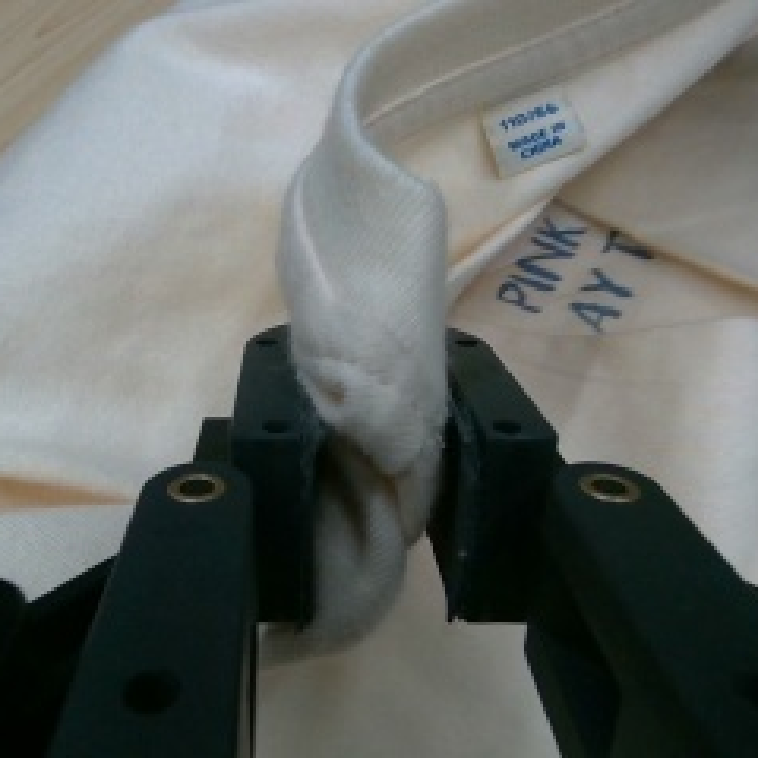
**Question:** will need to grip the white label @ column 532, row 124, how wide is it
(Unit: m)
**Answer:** roughly 0.010 m

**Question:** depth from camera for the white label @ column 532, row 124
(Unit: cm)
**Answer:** roughly 10.5 cm

